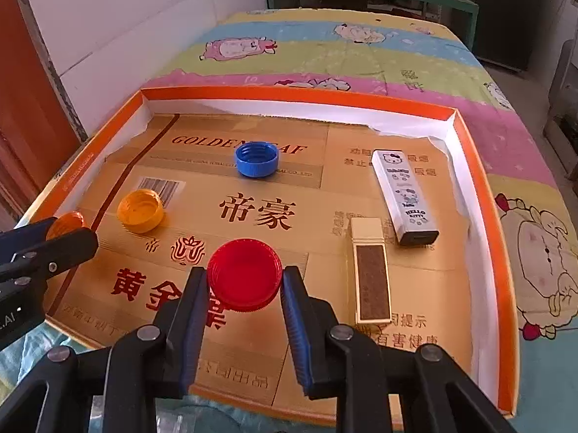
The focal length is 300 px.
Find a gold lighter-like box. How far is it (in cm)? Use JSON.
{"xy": [370, 277], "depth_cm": 13.5}
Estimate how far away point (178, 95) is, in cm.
27.7
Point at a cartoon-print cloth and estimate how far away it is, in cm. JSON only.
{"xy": [347, 46], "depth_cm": 38.4}
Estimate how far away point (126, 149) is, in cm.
25.5
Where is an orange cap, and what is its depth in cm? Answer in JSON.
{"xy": [67, 223], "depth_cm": 16.4}
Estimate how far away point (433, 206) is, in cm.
17.7
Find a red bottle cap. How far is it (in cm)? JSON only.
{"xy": [244, 275], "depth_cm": 11.8}
